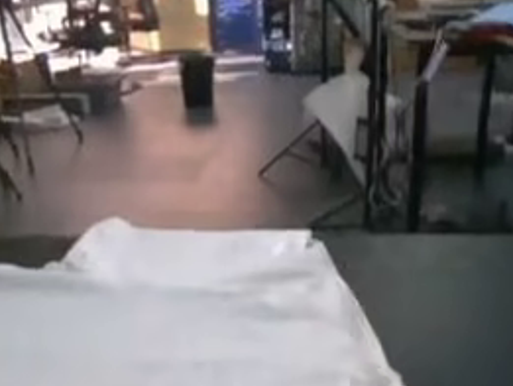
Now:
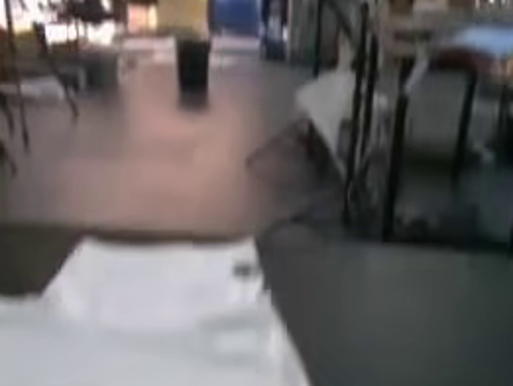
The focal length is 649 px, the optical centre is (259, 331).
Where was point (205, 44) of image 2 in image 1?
[208, 59]
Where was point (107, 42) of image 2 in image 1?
[109, 66]
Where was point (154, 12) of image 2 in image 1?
[156, 36]
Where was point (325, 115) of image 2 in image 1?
[338, 117]
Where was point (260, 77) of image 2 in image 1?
[266, 90]
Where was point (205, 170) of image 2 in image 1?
[216, 185]
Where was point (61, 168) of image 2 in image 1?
[69, 194]
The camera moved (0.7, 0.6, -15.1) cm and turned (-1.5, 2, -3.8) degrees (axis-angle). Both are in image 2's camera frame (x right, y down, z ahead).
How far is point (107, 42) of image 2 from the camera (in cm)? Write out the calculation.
Match in image 1: (109, 66)
Lens distortion: small
Without the rotation = (109, 66) rotated by (1.5, -2, 3.8) degrees = (102, 33)
Shift in y = 33 − 42 = -9 px, too small to triangulate
Depth by eye ≈ 582.5 cm
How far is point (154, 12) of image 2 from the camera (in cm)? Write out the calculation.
Match in image 1: (156, 36)
Lens distortion: small
Without the rotation = (156, 36) rotated by (1.5, -2, 3.8) degrees = (152, 6)
Shift in y = 6 − 12 = -6 px, too small to triangulate
Depth by eye ≈ 610.9 cm
